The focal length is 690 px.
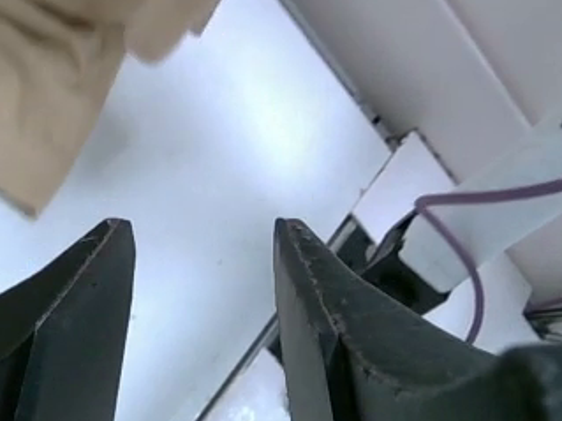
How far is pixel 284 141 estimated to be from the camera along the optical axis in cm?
74.9

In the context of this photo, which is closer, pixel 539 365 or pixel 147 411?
pixel 539 365

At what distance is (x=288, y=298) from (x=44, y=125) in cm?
49.8

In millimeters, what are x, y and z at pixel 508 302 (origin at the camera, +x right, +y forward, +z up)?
(289, 918, -115)

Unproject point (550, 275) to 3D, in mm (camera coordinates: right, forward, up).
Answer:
(350, 935, -83)

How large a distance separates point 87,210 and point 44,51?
0.478 ft

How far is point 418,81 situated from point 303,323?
0.796 meters

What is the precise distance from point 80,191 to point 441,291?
31.2 cm

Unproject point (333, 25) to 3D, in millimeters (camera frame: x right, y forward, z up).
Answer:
(66, 863, 234)

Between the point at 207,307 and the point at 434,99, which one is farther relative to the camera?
the point at 434,99

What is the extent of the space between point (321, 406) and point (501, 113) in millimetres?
805

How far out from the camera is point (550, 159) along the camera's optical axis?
0.465 meters

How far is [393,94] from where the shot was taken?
881mm

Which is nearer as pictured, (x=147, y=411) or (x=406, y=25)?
(x=147, y=411)

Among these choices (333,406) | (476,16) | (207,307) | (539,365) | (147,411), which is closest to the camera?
(539,365)

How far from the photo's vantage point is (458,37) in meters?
0.800

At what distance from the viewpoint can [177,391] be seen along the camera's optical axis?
57.5 cm

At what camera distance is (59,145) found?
569 millimetres

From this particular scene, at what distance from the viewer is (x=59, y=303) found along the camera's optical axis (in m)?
0.094

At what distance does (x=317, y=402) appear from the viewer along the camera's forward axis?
0.084 metres

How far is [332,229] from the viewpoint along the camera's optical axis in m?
0.757

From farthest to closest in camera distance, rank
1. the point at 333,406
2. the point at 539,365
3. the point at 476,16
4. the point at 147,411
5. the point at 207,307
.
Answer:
the point at 476,16
the point at 207,307
the point at 147,411
the point at 333,406
the point at 539,365

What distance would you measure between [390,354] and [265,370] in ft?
1.874
